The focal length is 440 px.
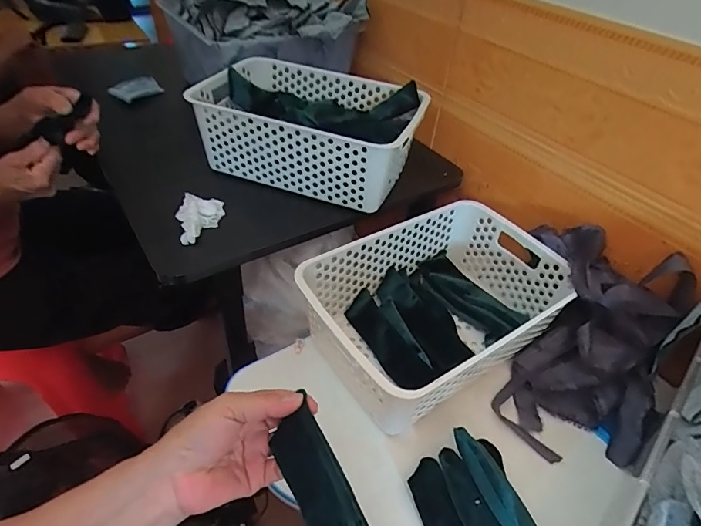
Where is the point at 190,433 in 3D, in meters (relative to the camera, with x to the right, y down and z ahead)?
(-0.115, 0.123, 0.314)

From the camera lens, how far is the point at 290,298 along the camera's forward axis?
1.977 ft

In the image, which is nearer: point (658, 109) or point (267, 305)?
point (658, 109)

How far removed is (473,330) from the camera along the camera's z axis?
1.965 feet

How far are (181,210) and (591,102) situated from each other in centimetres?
55.5

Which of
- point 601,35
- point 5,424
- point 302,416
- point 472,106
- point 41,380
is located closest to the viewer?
point 302,416

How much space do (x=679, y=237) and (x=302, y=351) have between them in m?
0.47

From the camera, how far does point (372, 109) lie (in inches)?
28.50

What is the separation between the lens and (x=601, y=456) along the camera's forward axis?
0.48 metres

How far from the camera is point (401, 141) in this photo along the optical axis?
1.853 ft

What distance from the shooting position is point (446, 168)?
72.7 centimetres

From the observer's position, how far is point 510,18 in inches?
26.17

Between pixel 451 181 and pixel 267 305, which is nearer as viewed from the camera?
pixel 267 305

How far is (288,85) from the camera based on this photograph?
77.6 cm

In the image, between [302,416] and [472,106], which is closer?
[302,416]

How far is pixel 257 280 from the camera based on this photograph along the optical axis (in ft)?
1.97

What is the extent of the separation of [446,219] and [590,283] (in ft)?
0.70

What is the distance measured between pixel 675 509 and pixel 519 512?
12.5cm

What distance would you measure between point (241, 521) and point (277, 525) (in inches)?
3.03

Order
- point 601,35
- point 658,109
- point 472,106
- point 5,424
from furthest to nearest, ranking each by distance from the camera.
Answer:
point 5,424 → point 472,106 → point 601,35 → point 658,109

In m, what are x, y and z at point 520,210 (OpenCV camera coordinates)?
(0.275, -0.086, 0.704)

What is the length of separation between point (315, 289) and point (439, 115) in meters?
0.43

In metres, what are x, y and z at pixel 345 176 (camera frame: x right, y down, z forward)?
(-0.006, -0.117, 0.584)
